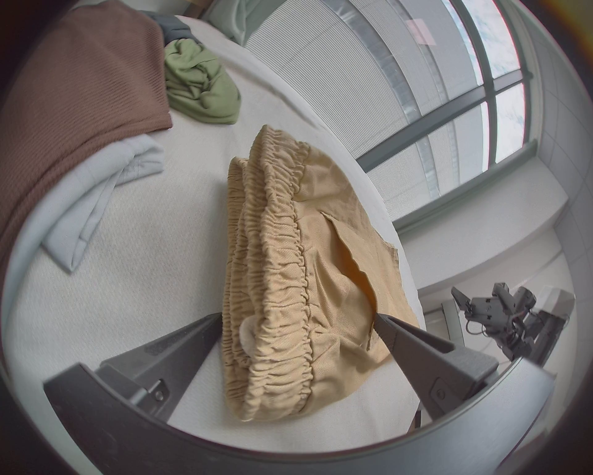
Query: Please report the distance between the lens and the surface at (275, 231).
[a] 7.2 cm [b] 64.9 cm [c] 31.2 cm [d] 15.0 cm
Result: a
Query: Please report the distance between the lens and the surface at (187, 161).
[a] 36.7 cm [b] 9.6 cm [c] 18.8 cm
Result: b
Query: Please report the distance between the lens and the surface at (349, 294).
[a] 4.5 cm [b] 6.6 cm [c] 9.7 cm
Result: c
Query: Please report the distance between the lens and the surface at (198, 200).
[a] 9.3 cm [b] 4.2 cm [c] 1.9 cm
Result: a
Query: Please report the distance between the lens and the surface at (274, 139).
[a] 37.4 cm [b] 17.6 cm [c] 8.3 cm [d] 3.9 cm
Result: c
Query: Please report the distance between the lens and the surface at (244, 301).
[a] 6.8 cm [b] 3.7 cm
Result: a
